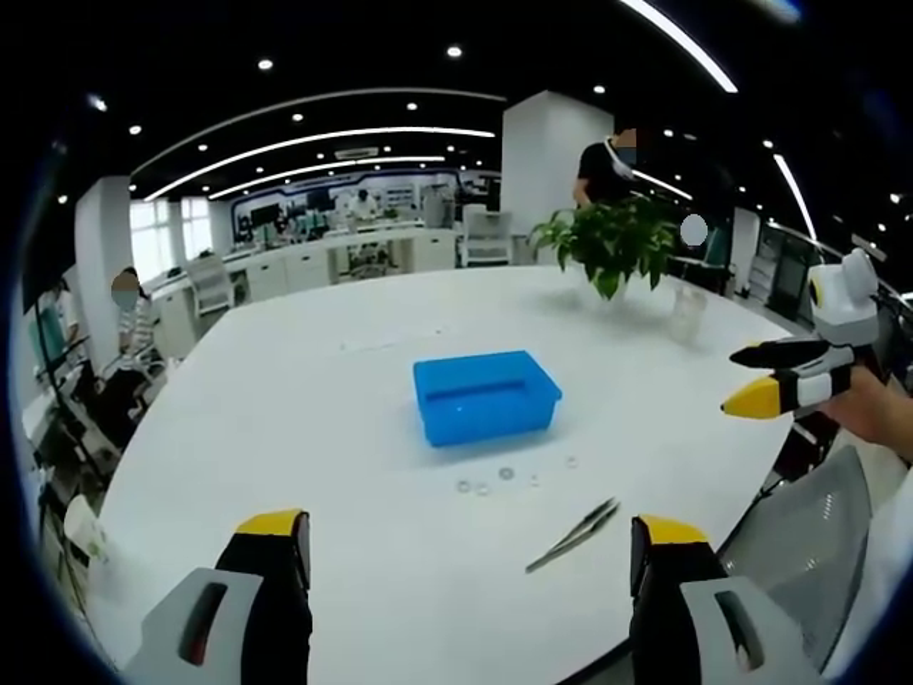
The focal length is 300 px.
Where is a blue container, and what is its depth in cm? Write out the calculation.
Pixel: (482, 396)
Edge pixels: (418, 405), (558, 389)
Span in the image = √((558 - 418)² + (405 - 389)²) = 141 px
Physical span ≈ 18.7 cm
Distance from the camera = focal length × physical span / span in the image = 300 × 18.7 / 141 = 39.8 cm
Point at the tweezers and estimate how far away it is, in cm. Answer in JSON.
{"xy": [591, 524], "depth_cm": 25.1}
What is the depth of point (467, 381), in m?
0.434
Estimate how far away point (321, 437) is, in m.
0.346
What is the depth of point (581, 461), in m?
0.323
